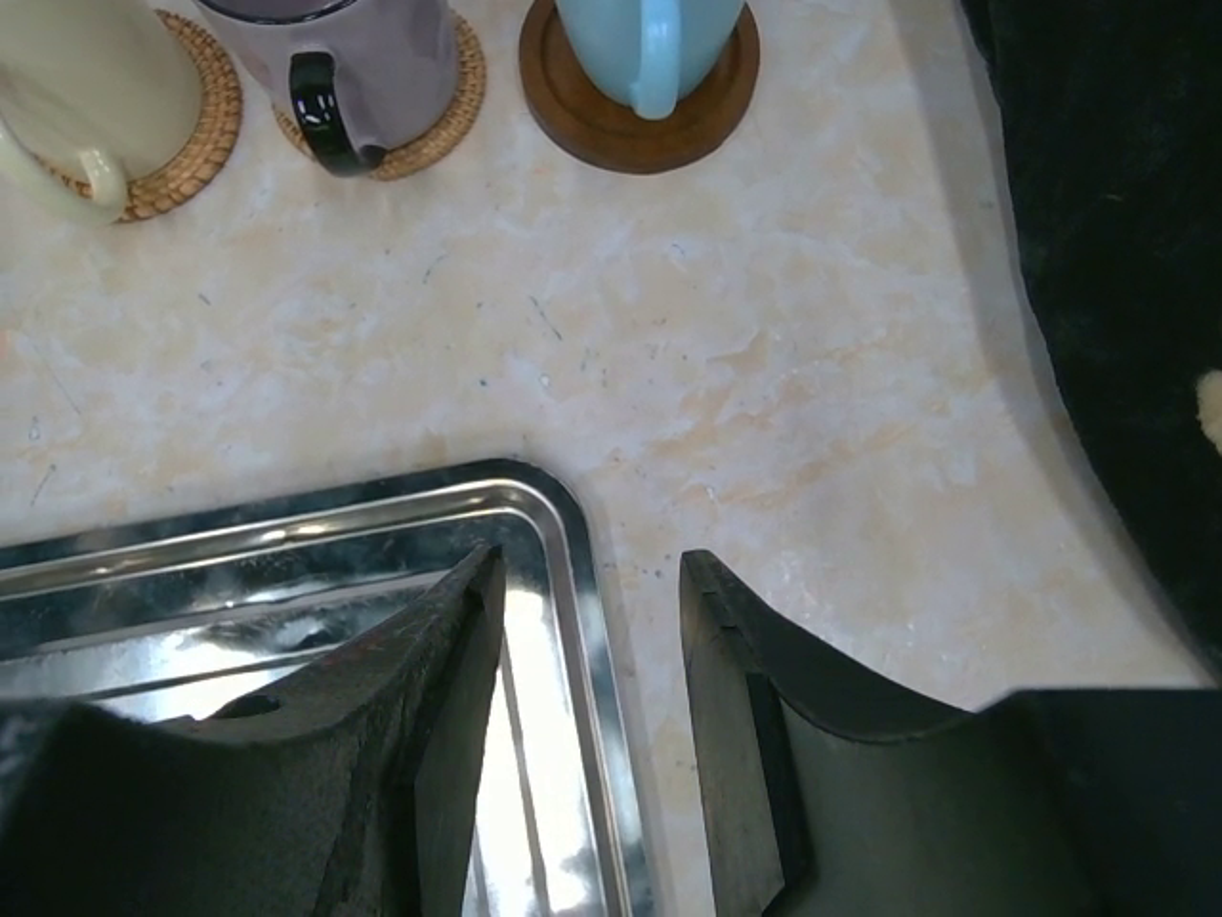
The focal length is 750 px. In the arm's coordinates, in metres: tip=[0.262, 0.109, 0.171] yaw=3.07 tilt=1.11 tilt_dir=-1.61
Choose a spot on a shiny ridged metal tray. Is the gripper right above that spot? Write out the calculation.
Shiny ridged metal tray: at (564, 574)
Spot straight below the gripper: (618, 604)
Error right in the image: about -0.021 m
Error up in the image: about 0.012 m
Image right, in the arm's axes = (cos(yaw), sin(yaw)) = (cos(3.07), sin(3.07)) = (-0.997, 0.072)
Image up, in the arm's axes = (-sin(yaw), cos(yaw)) = (-0.072, -0.997)
Move = error right * image right + error up * image up = -0.021 * (-0.997, 0.072) + 0.012 * (-0.072, -0.997) = (0.020, -0.013) m
New position = tip + move = (0.262, 0.109) + (0.020, -0.013) = (0.282, 0.096) m
Distance to move = sqrt(0.020^2 + (-0.013)^2) = 0.024 m
Lined up (within 0.02 m)? 0.024 >= 0.02, so no
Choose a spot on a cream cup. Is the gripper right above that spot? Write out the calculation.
Cream cup: at (77, 86)
Spot straight below the gripper: (618, 604)
Error right in the image: about -0.202 m
Error up in the image: about 0.186 m
Image right, in the arm's axes = (cos(yaw), sin(yaw)) = (cos(3.07), sin(3.07)) = (-0.997, 0.072)
Image up, in the arm's axes = (-sin(yaw), cos(yaw)) = (-0.072, -0.997)
Move = error right * image right + error up * image up = -0.202 * (-0.997, 0.072) + 0.186 * (-0.072, -0.997) = (0.188, -0.200) m
New position = tip + move = (0.262, 0.109) + (0.188, -0.200) = (0.450, -0.091) m
Distance to move = sqrt(0.188^2 + (-0.200)^2) = 0.274 m
Lined up (within 0.02 m)? 0.274 >= 0.02, so no
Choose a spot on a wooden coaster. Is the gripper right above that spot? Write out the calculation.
Wooden coaster: at (638, 138)
Spot straight below the gripper: (618, 604)
Error right in the image: about 0.009 m
Error up in the image: about 0.199 m
Image right, in the arm's axes = (cos(yaw), sin(yaw)) = (cos(3.07), sin(3.07)) = (-0.997, 0.072)
Image up, in the arm's axes = (-sin(yaw), cos(yaw)) = (-0.072, -0.997)
Move = error right * image right + error up * image up = 0.009 * (-0.997, 0.072) + 0.199 * (-0.072, -0.997) = (-0.023, -0.198) m
New position = tip + move = (0.262, 0.109) + (-0.023, -0.198) = (0.239, -0.089) m
Distance to move = sqrt((-0.023)^2 + (-0.198)^2) = 0.199 m
Lined up (within 0.02 m)? 0.199 >= 0.02, so no
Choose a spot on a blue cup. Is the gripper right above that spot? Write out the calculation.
Blue cup: at (648, 39)
Spot straight below the gripper: (618, 604)
Error right in the image: about 0.012 m
Error up in the image: about 0.168 m
Image right, in the arm's axes = (cos(yaw), sin(yaw)) = (cos(3.07), sin(3.07)) = (-0.997, 0.072)
Image up, in the arm's axes = (-sin(yaw), cos(yaw)) = (-0.072, -0.997)
Move = error right * image right + error up * image up = 0.012 * (-0.997, 0.072) + 0.168 * (-0.072, -0.997) = (-0.024, -0.167) m
New position = tip + move = (0.262, 0.109) + (-0.024, -0.167) = (0.238, -0.058) m
Distance to move = sqrt((-0.024)^2 + (-0.167)^2) = 0.169 m
Lined up (within 0.02 m)? 0.169 >= 0.02, so no
